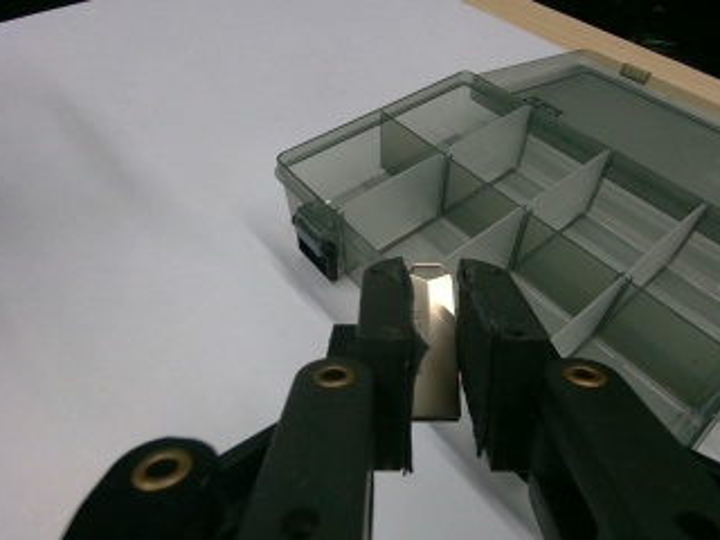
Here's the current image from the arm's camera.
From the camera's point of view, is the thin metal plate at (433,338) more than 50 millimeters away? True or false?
True
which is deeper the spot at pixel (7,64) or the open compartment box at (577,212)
That would be the spot at pixel (7,64).
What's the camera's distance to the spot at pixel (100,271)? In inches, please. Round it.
It's about 10 inches away.
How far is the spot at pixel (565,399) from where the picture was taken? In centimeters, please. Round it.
Depth: 6 centimeters.
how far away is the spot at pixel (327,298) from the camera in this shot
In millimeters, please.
About 228 millimeters from the camera.
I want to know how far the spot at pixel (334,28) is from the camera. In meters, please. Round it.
Close to 0.40 meters.
